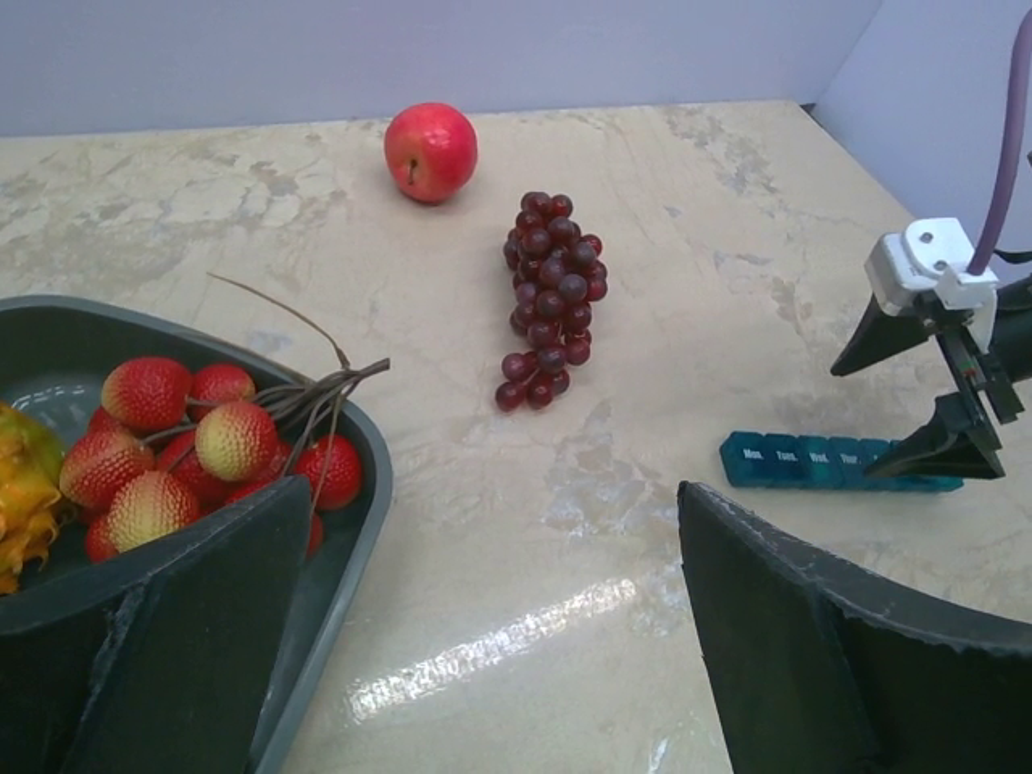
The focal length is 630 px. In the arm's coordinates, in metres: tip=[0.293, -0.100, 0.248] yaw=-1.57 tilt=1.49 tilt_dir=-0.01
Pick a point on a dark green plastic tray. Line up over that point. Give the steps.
Dark green plastic tray: pixel (62, 342)
Going straight down, the gripper lands at: (415, 701)
Error right in the picture: about -0.222 m
Error up in the picture: about 0.169 m
Picture right, in the arm's axes = (cos(yaw), sin(yaw)) = (cos(-1.57), sin(-1.57)) = (0.001, -1.000)
Picture up, in the arm's axes = (-sin(yaw), cos(yaw)) = (1.000, 0.001)
Move = error right * picture right + error up * picture up = -0.222 * (0.001, -1.000) + 0.169 * (1.000, 0.001) = (0.169, 0.222) m
New position = tip + move = (0.293, -0.100) + (0.169, 0.222) = (0.462, 0.122) m
Distance to move = sqrt(0.169^2 + 0.222^2) = 0.279 m
Lined up before moving (within 0.02 m)? 0.279 >= 0.02, so no
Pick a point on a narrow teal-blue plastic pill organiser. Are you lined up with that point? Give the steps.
Narrow teal-blue plastic pill organiser: pixel (771, 460)
Going straight down, the gripper lands at: (415, 701)
Error right in the picture: about 0.239 m
Error up in the picture: about 0.164 m
Picture right, in the arm's axes = (cos(yaw), sin(yaw)) = (cos(-1.57), sin(-1.57)) = (0.001, -1.000)
Picture up, in the arm's axes = (-sin(yaw), cos(yaw)) = (1.000, 0.001)
Move = error right * picture right + error up * picture up = 0.239 * (0.001, -1.000) + 0.164 * (1.000, 0.001) = (0.164, -0.239) m
New position = tip + move = (0.293, -0.100) + (0.164, -0.239) = (0.457, -0.339) m
Distance to move = sqrt(0.164^2 + (-0.239)^2) = 0.290 m
Lined up (within 0.02 m)? 0.290 >= 0.02, so no
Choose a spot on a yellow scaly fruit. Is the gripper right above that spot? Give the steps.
Yellow scaly fruit: pixel (29, 450)
Going straight down, the gripper lands at: (415, 701)
Error right in the picture: about -0.187 m
Error up in the picture: about 0.079 m
Picture right, in the arm's axes = (cos(yaw), sin(yaw)) = (cos(-1.57), sin(-1.57)) = (0.001, -1.000)
Picture up, in the arm's axes = (-sin(yaw), cos(yaw)) = (1.000, 0.001)
Move = error right * picture right + error up * picture up = -0.187 * (0.001, -1.000) + 0.079 * (1.000, 0.001) = (0.079, 0.187) m
New position = tip + move = (0.293, -0.100) + (0.079, 0.187) = (0.372, 0.087) m
Distance to move = sqrt(0.079^2 + 0.187^2) = 0.203 m
Lined up (within 0.02 m)? 0.203 >= 0.02, so no
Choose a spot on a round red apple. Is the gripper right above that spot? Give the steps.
Round red apple: pixel (428, 141)
Going straight down, the gripper lands at: (415, 701)
Error right in the picture: about -0.035 m, ignoring height (the point only appears right of the landing spot because of the viewpoint)
Error up in the picture: about 0.395 m
Picture right, in the arm's axes = (cos(yaw), sin(yaw)) = (cos(-1.57), sin(-1.57)) = (0.001, -1.000)
Picture up, in the arm's axes = (-sin(yaw), cos(yaw)) = (1.000, 0.001)
Move = error right * picture right + error up * picture up = -0.035 * (0.001, -1.000) + 0.395 * (1.000, 0.001) = (0.395, 0.035) m
New position = tip + move = (0.293, -0.100) + (0.395, 0.035) = (0.688, -0.065) m
Distance to move = sqrt(0.395^2 + 0.035^2) = 0.397 m
Lined up (within 0.02 m)? 0.397 >= 0.02, so no
